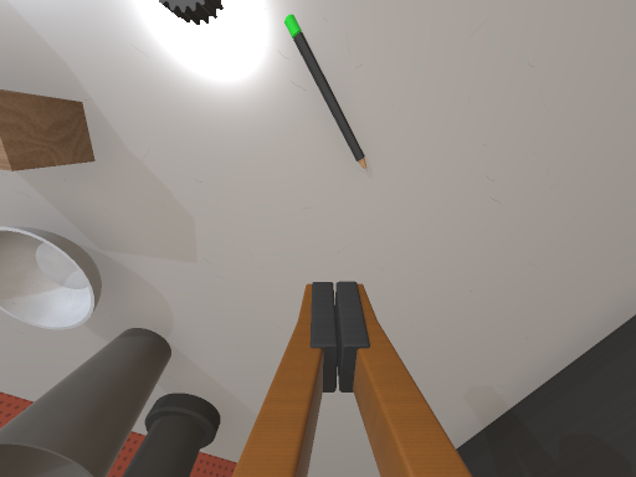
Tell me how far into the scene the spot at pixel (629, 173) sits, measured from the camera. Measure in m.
0.189 m.
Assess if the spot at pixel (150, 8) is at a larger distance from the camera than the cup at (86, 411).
No
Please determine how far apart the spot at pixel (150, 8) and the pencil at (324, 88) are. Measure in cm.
About 12.3 cm apart.
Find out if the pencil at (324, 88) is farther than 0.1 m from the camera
Yes
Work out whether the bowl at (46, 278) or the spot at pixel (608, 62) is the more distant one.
Looks like the bowl at (46, 278).
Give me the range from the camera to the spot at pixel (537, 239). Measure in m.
Looks like 0.212 m.
